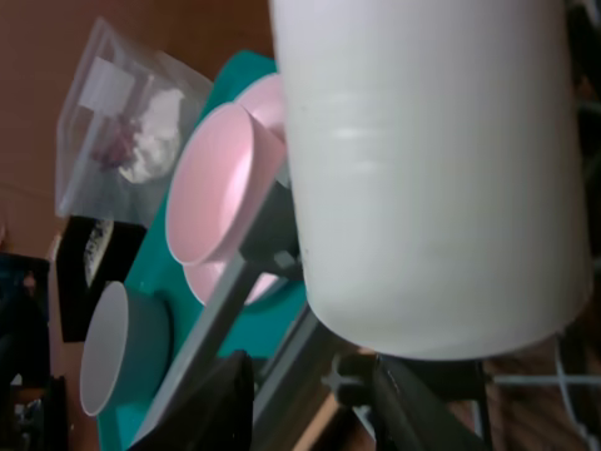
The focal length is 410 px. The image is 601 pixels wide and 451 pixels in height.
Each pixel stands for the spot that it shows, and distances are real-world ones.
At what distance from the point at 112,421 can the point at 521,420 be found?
16.42 inches

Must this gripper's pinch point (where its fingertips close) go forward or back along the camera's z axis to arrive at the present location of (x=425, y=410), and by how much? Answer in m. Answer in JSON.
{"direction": "back", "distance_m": 0.030}

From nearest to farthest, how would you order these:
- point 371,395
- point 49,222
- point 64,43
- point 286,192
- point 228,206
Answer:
point 371,395 → point 286,192 → point 228,206 → point 64,43 → point 49,222

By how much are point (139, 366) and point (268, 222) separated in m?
0.271

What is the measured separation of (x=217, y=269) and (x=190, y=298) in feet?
0.200

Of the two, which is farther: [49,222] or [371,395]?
[49,222]

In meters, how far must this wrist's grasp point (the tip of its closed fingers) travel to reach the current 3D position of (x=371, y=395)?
0.021

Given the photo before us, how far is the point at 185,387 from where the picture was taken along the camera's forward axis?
15.1 centimetres

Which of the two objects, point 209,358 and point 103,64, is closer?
point 209,358

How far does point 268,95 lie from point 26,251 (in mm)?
856

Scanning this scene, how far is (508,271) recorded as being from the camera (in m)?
0.082

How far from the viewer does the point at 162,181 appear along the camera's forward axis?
47.1 centimetres

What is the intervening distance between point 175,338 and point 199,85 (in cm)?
28.6

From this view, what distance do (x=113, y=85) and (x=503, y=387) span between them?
38.9 centimetres

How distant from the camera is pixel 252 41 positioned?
426mm

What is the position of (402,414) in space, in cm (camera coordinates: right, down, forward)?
(1.7, 3.2, 6.7)

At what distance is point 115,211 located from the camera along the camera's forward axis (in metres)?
0.455

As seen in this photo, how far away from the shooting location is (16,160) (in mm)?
834

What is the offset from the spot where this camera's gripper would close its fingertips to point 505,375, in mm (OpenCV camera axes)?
(79, 25, 64)

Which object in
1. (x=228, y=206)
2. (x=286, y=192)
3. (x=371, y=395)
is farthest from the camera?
(x=228, y=206)

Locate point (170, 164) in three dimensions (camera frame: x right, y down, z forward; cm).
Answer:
(-14.3, -6.7, 45.4)

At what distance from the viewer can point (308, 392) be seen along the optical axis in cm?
17.9

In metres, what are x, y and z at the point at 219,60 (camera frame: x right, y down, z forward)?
(-0.095, -0.194, 0.480)

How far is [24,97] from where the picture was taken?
2.592 feet

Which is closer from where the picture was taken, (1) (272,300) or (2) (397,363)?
(2) (397,363)

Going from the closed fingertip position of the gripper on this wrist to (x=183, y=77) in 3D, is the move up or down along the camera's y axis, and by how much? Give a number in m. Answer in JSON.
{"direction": "up", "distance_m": 0.225}

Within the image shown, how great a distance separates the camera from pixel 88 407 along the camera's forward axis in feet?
1.214
